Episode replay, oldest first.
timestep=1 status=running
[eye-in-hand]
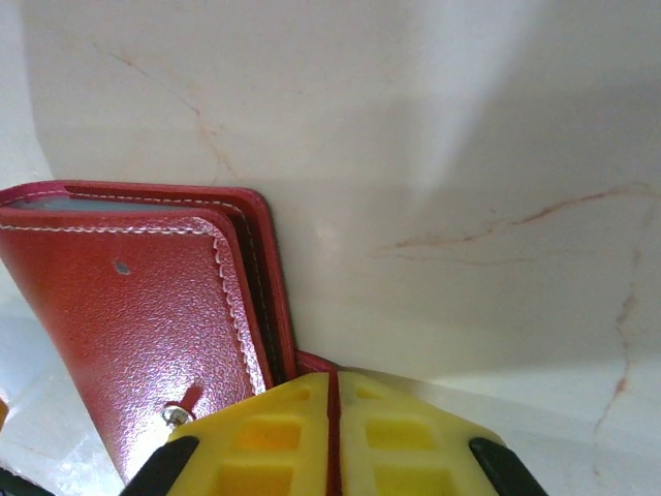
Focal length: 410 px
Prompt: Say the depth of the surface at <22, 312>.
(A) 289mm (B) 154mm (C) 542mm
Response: (B) 154mm

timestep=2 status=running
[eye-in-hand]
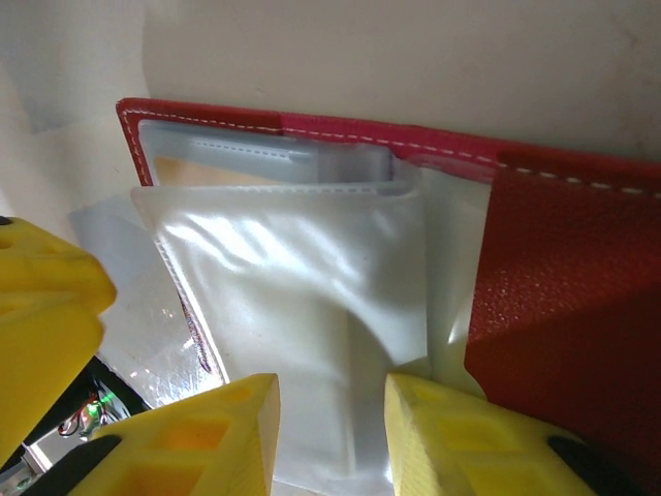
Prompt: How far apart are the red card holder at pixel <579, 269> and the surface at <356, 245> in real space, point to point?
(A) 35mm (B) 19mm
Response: (A) 35mm

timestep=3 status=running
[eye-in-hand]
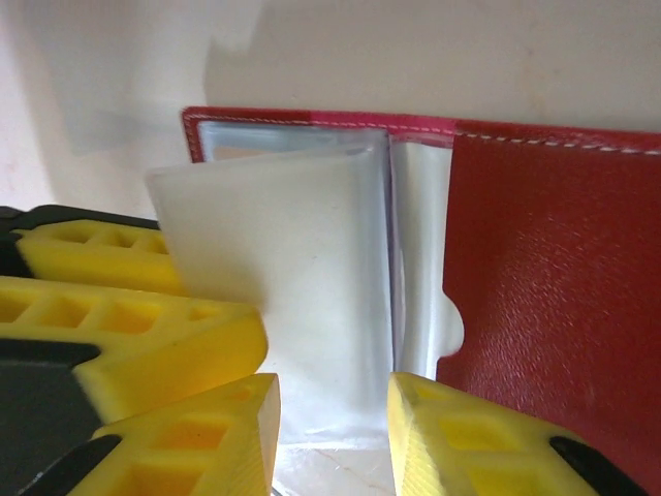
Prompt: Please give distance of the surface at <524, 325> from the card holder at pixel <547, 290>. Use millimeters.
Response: 11mm.

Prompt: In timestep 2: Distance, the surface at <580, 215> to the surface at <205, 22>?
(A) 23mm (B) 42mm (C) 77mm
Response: (C) 77mm

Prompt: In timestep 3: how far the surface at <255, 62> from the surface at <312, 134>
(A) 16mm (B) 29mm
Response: (B) 29mm

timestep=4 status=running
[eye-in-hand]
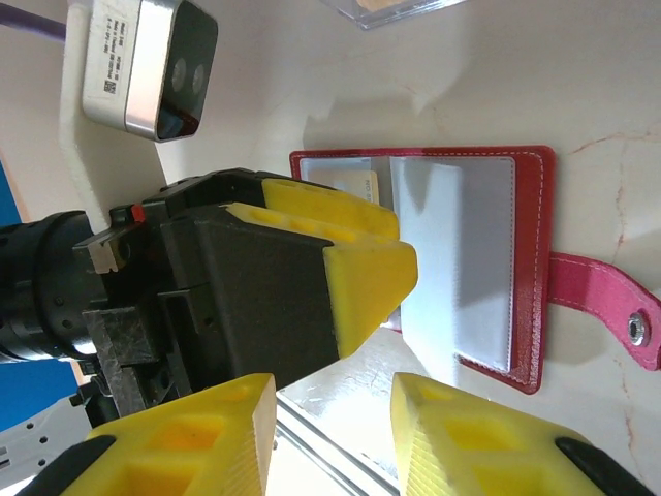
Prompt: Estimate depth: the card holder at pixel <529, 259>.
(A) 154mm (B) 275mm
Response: (A) 154mm

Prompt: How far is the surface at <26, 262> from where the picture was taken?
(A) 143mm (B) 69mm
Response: (A) 143mm

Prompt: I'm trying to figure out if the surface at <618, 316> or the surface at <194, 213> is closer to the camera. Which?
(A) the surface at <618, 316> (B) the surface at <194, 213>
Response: (B) the surface at <194, 213>

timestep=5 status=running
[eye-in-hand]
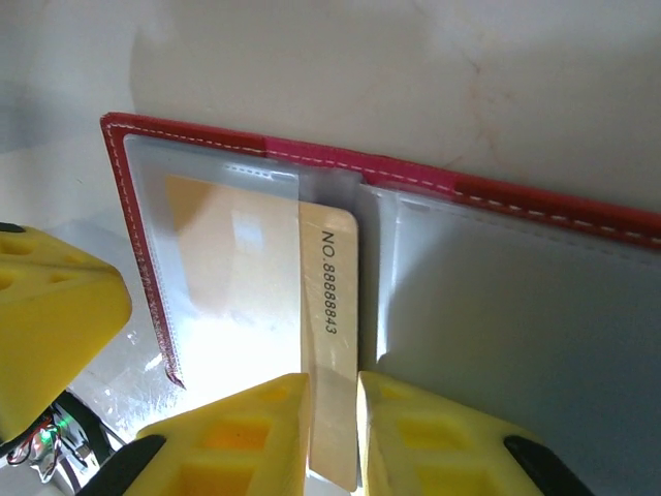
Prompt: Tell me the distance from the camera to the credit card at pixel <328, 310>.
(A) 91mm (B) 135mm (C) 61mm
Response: (A) 91mm

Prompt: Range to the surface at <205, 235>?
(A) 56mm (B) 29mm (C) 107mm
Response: (C) 107mm

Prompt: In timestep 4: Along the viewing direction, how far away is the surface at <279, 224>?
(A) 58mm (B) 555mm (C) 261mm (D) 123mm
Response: (D) 123mm

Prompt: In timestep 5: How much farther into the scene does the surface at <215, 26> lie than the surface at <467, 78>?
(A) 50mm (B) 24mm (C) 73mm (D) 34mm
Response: (B) 24mm

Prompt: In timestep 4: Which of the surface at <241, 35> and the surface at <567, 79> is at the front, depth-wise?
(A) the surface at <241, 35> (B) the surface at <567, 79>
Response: (B) the surface at <567, 79>

